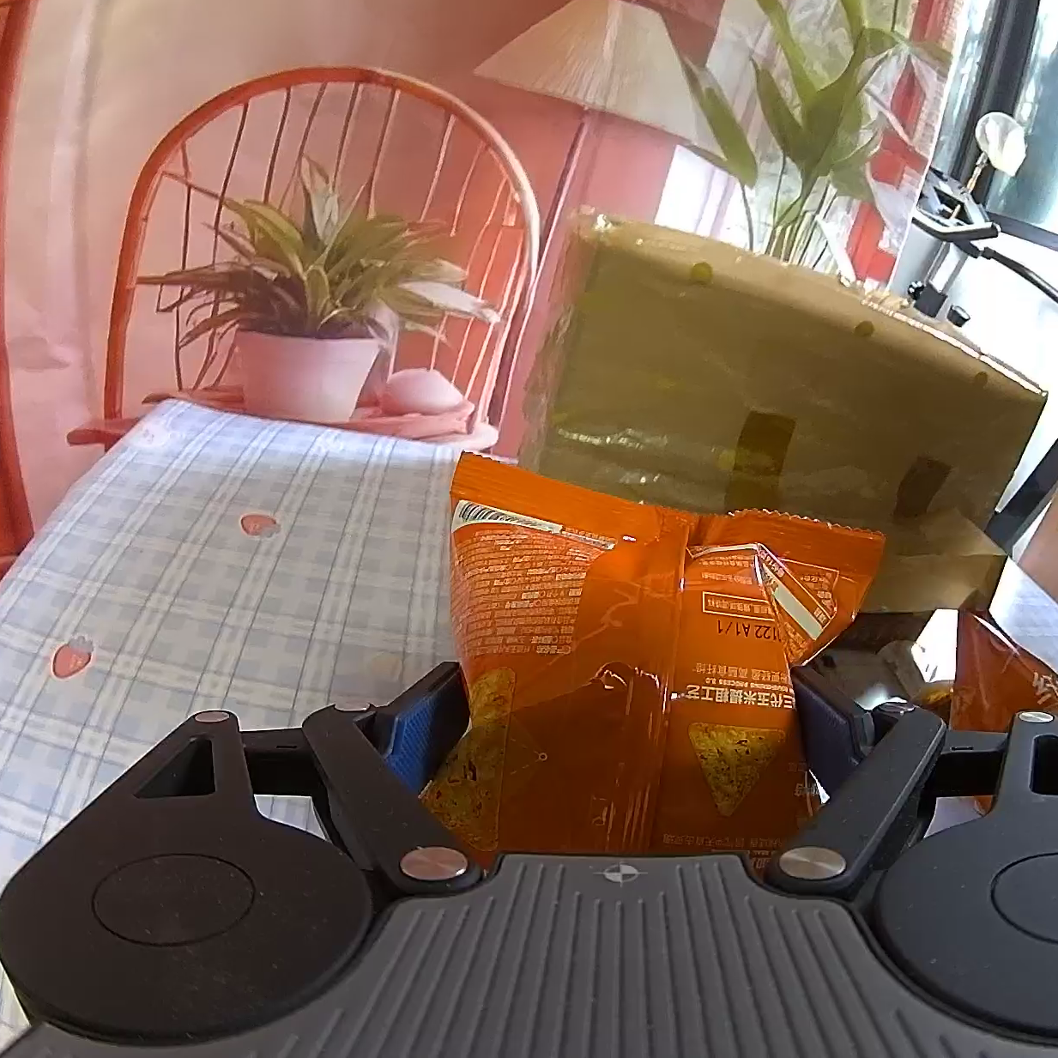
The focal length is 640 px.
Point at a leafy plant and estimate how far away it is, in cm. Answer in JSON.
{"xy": [827, 126], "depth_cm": 61.1}
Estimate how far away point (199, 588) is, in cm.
29.9
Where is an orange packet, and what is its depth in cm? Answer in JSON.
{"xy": [565, 576], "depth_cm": 13.7}
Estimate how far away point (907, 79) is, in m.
0.608
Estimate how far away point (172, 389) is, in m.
0.480
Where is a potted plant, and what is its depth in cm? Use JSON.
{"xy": [317, 293], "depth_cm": 49.8}
